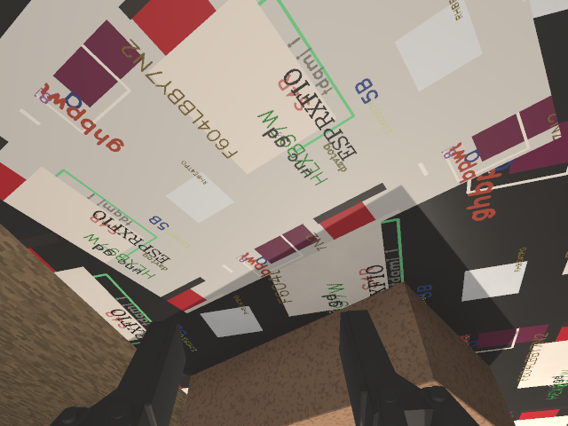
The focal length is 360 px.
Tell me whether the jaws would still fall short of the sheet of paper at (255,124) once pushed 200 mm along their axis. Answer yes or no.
no

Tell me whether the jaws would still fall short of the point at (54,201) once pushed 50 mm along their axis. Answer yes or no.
yes

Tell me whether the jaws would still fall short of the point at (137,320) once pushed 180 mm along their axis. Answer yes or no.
no

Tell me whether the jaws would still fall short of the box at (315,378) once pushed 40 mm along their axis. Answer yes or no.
yes

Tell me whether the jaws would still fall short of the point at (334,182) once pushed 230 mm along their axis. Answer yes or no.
no

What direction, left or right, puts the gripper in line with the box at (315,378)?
right

